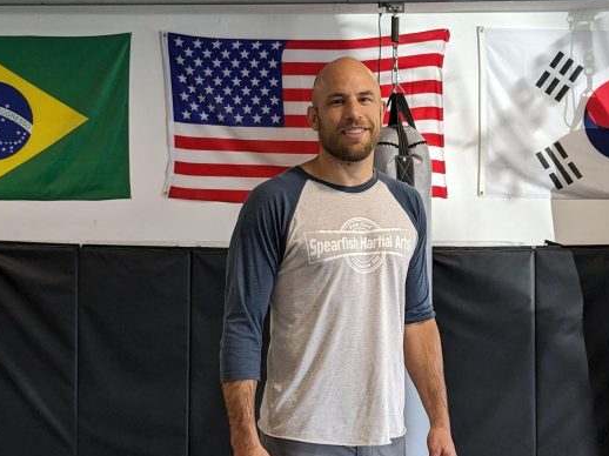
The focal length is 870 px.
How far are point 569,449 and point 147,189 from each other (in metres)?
2.67

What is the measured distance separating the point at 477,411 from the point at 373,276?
9.24 ft

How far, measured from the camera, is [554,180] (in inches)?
188

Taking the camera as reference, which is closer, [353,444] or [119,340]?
[353,444]

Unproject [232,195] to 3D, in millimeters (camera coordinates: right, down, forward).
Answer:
(-401, -179, 4846)

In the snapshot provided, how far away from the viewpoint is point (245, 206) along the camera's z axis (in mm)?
1901

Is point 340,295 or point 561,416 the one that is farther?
point 561,416

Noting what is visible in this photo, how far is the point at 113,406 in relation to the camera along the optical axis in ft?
15.0

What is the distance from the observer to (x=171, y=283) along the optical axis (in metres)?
4.56

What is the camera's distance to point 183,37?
4.89 metres

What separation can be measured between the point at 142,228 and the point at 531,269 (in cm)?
214

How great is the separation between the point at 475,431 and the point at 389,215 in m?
2.82

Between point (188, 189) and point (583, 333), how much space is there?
2267 millimetres

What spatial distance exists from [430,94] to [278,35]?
92 cm

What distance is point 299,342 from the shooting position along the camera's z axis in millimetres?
1865

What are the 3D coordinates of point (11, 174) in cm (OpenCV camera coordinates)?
(-165, -30, 494)

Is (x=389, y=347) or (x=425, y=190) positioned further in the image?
(x=425, y=190)

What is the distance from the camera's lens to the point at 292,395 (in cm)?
187

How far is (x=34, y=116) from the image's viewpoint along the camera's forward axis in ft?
16.2

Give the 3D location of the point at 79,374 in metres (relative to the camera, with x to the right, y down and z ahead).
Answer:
(-1.18, 0.77, 4.59)

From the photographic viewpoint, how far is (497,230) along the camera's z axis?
4815 mm
